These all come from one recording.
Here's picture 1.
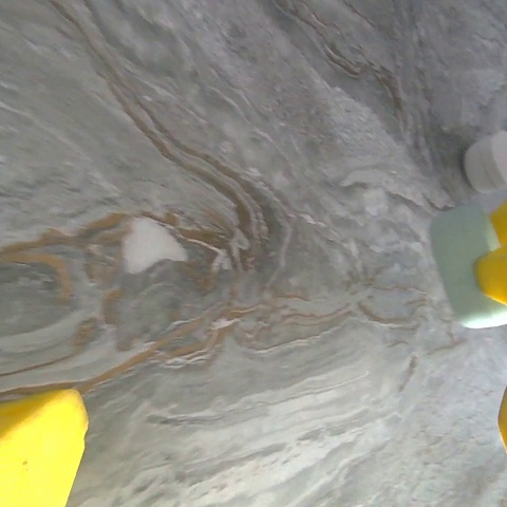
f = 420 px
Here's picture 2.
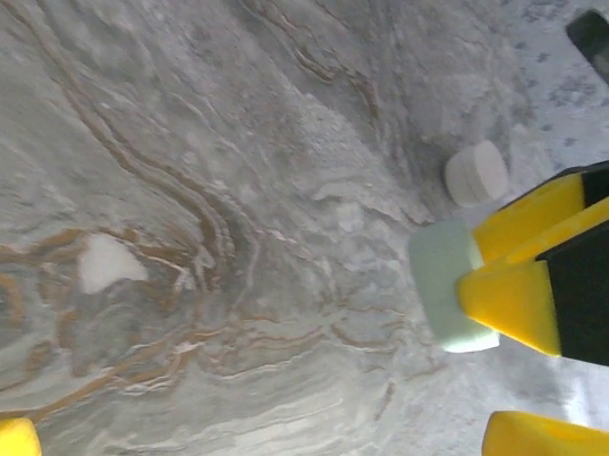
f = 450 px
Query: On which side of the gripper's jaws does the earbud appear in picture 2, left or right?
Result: right
